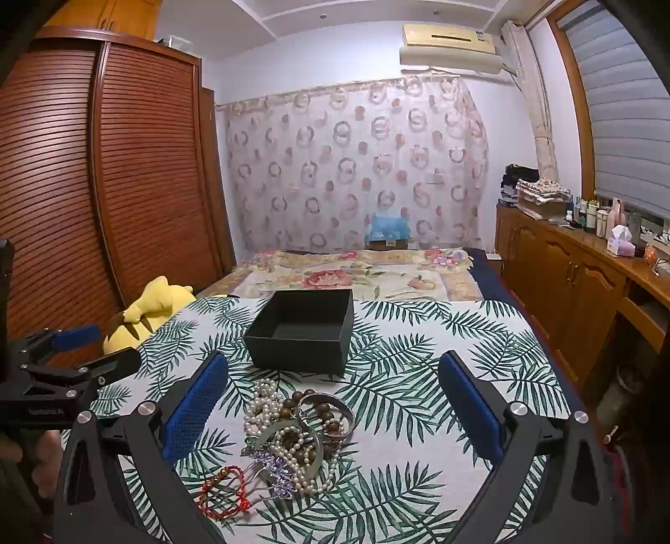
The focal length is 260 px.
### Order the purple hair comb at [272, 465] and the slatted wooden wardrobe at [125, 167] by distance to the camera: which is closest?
the purple hair comb

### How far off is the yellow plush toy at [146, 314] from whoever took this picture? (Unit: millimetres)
669 millimetres

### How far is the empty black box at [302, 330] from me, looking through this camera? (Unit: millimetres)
409 millimetres

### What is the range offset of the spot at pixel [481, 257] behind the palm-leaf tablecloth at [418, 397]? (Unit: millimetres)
1064 millimetres

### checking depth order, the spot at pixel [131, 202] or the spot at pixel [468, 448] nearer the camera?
the spot at pixel [468, 448]

